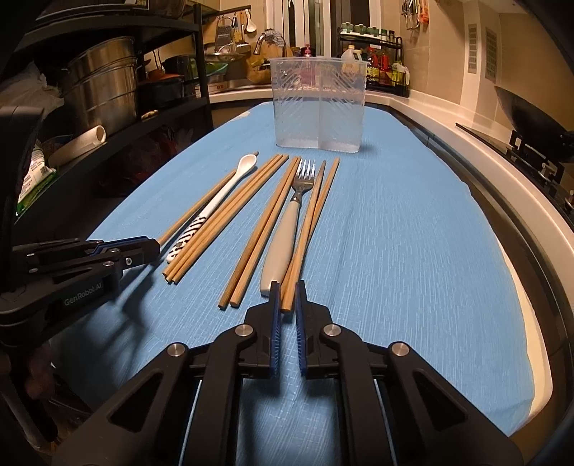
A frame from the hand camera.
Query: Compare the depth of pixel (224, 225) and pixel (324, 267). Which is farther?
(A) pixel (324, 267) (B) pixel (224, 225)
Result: B
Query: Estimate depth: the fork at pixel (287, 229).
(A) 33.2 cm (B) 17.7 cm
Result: B
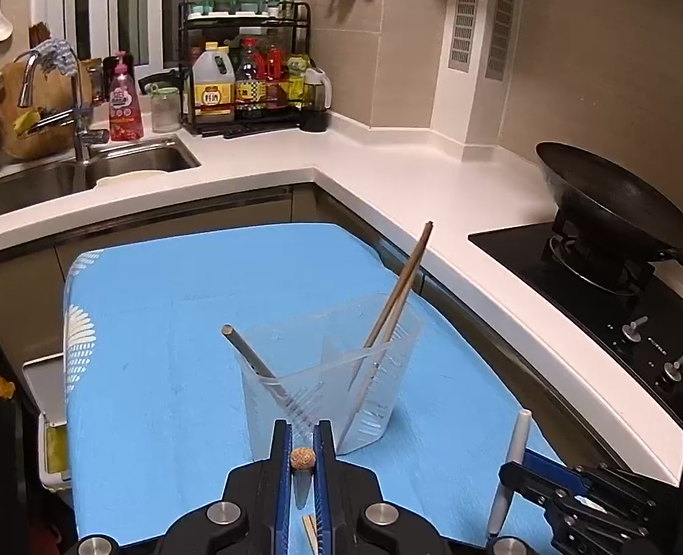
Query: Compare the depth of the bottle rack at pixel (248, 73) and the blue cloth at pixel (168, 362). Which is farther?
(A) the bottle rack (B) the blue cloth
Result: A
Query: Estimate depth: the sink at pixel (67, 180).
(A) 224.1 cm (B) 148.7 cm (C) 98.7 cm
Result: C
